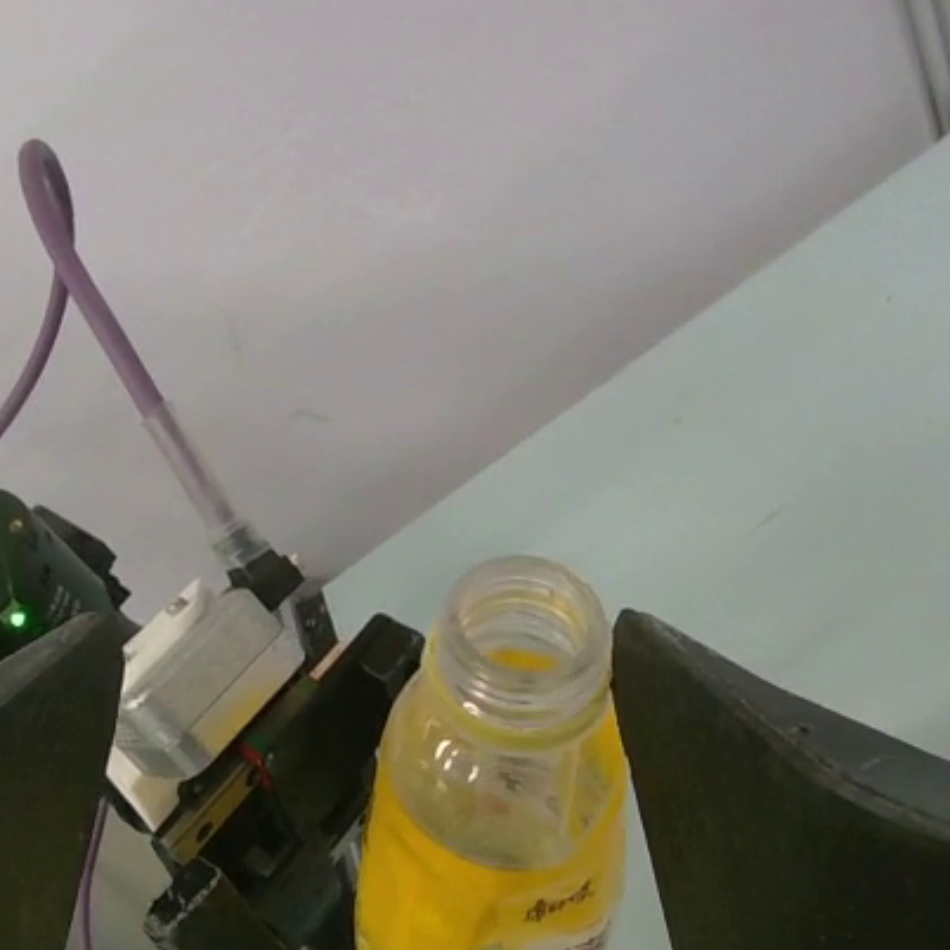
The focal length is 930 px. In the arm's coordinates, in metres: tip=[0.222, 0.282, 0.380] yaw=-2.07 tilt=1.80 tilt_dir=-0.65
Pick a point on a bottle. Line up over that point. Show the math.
Bottle: pixel (490, 887)
Going straight down, the gripper lands at: (424, 699)
Gap right in the image ≈ -0.007 m (measured parallel to the ground, though from here the point appears right of the landing spot)
Gap up in the image ≈ -0.015 m
Image right, in the arm's axes = (cos(yaw), sin(yaw)) = (cos(-2.07), sin(-2.07)) = (-0.479, -0.878)
Image up, in the arm's axes = (-sin(yaw), cos(yaw)) = (0.878, -0.479)
Move = gap right · image right + gap up · image up = -0.007 · (-0.479, -0.878) + (-0.015) · (0.878, -0.479) = (-0.010, 0.013) m
New position = tip + move = (0.222, 0.282) + (-0.010, 0.013) = (0.212, 0.295) m
Distance to move = √((-0.010)² + 0.013²) = 0.016 m
Already lined up (within 0.02 m)? 0.016 < 0.02, so yes
